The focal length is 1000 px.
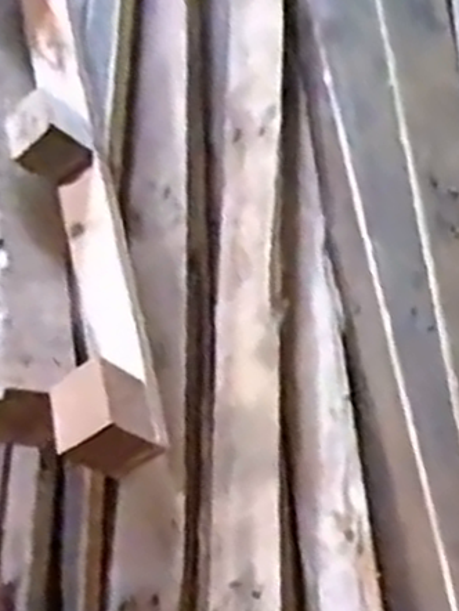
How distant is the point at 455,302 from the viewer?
103.6 cm

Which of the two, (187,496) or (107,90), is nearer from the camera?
(187,496)

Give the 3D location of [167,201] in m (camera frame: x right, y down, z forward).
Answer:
(-0.068, -0.117, 1.171)

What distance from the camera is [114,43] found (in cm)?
131.2

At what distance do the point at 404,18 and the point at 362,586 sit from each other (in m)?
0.690

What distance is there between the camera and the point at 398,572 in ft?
2.993

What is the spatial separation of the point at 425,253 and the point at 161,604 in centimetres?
46.0

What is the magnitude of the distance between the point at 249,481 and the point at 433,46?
1.903 ft

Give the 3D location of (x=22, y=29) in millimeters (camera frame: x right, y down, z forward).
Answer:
(-266, -357, 1388)

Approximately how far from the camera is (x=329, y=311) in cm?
106.9

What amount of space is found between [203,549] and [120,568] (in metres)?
0.094

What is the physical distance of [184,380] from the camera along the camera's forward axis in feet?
3.427

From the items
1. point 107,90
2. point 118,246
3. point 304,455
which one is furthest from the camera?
point 107,90

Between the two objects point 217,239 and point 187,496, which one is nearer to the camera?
point 187,496

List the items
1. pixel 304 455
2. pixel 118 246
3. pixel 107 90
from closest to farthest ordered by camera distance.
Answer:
pixel 304 455
pixel 118 246
pixel 107 90

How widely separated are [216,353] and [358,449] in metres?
0.183

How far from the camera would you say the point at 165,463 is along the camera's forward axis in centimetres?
100.6

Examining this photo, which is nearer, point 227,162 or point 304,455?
point 304,455

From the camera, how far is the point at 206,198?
1.162 metres

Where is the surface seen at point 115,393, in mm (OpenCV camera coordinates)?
(-103, 81, 918)

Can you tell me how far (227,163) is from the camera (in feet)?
3.844

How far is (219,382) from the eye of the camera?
1.028 m

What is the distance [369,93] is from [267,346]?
0.341 meters
